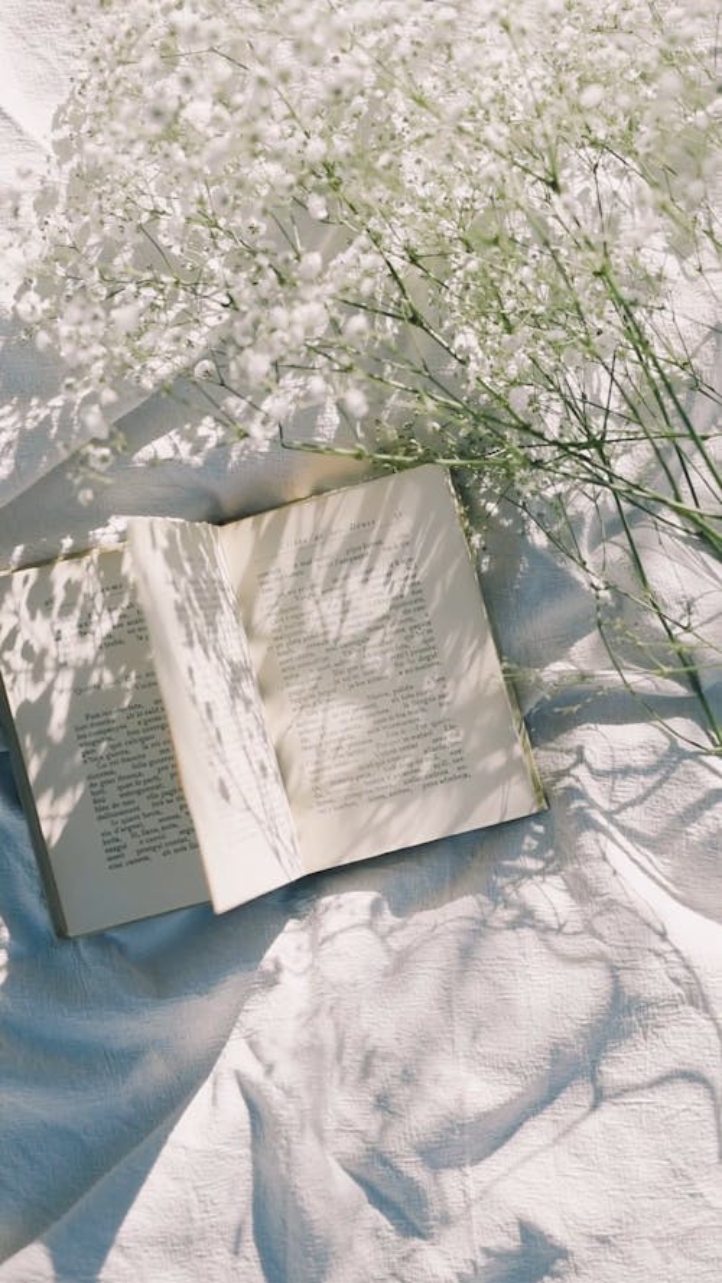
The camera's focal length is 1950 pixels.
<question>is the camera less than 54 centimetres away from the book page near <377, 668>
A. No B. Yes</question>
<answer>A.</answer>
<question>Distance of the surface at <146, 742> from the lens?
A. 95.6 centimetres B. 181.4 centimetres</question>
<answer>A.</answer>
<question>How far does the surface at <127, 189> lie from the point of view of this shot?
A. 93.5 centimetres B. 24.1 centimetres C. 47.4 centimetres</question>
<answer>A.</answer>
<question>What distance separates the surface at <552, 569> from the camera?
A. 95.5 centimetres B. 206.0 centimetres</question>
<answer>A.</answer>
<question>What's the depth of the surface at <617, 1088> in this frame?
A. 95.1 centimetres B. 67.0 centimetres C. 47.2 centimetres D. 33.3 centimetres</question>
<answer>A.</answer>
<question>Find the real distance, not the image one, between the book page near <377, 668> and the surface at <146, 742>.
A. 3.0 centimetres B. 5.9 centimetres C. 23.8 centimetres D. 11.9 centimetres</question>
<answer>D.</answer>
